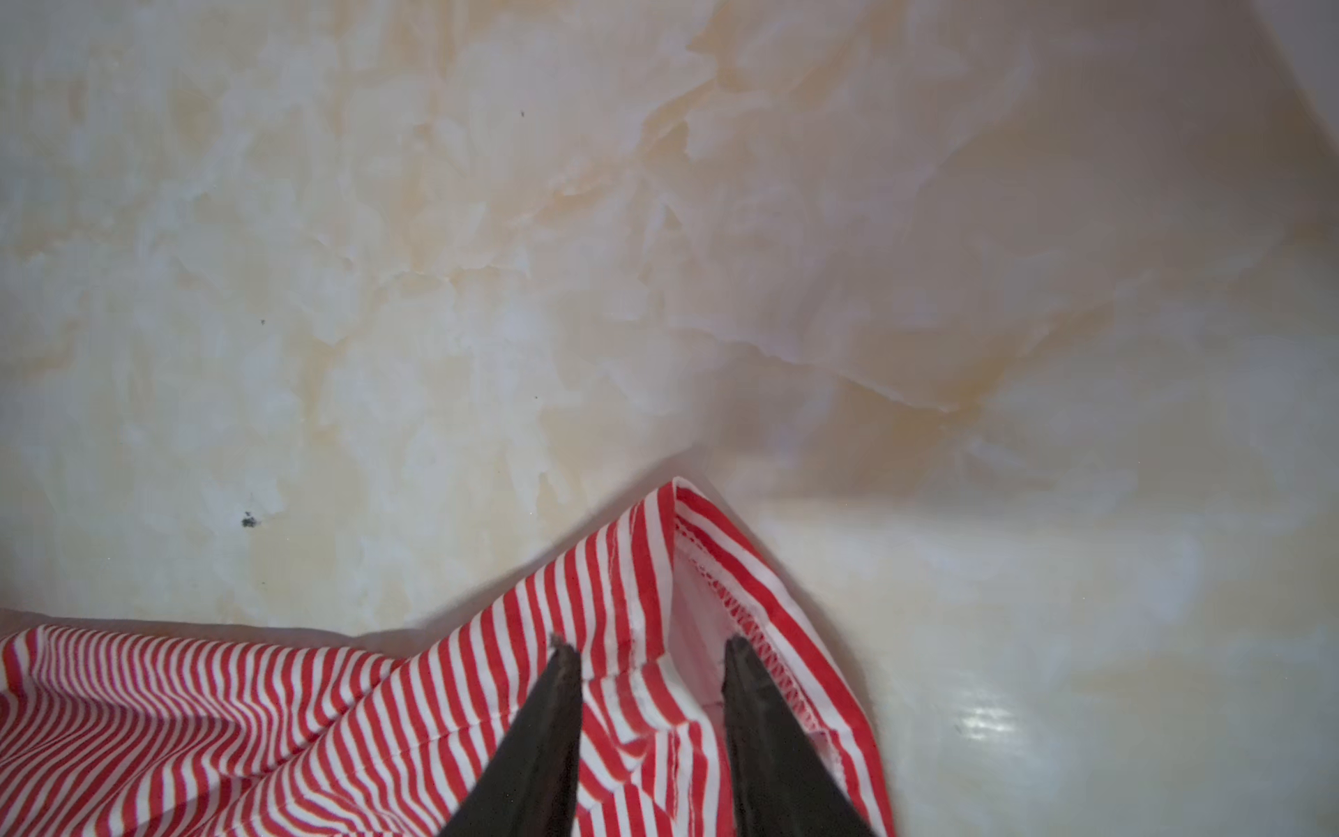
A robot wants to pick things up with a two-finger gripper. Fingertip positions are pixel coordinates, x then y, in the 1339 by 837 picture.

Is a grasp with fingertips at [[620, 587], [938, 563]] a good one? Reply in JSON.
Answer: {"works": false, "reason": "slips"}

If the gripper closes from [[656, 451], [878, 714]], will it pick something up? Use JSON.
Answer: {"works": true}

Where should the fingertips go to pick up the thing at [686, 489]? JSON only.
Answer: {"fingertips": [[646, 457], [890, 707]]}

